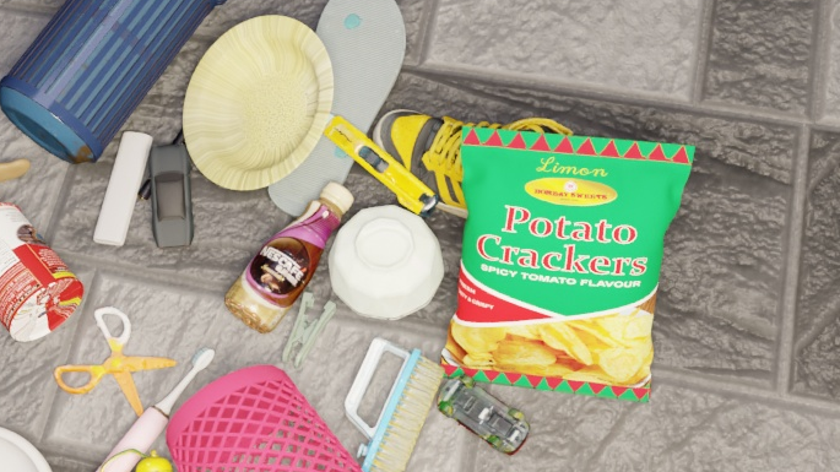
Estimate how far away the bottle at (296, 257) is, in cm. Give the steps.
Edges: (346, 188), (242, 321)
Real span across the line of sight ≈ 16.9 cm
Apparent span = √((346 - 242)² + (321 - 188)²) = 169 px
Focal length ≈ 1130 px
Distance from the camera = focal length × real span / apparent span = 1130 × 16.9 / 169 = 113.0 cm
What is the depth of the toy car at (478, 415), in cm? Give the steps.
Edges: (440, 386), (526, 440)
Real span across the line of sight ≈ 9.5 cm
Apparent span = √((526 - 440)² + (440 - 386)²) = 102 px
Distance from the camera = focal length × real span / apparent span = 1130 × 9.5 / 102 = 105.2 cm
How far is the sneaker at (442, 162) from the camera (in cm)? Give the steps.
Edges: (376, 121), (571, 134)
Real span across the line of sight ≈ 19.2 cm
Apparent span = √((571 - 376)² + (134 - 121)²) = 195 px
Distance from the camera = focal length × real span / apparent span = 1130 × 19.2 / 195 = 111.3 cm
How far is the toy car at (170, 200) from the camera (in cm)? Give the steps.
Edges: (167, 143), (172, 247)
Real span across the line of sight ≈ 10.7 cm
Apparent span = √((172 - 167)² + (247 - 143)²) = 104 px
Distance from the camera = focal length × real span / apparent span = 1130 × 10.7 / 104 = 116.3 cm
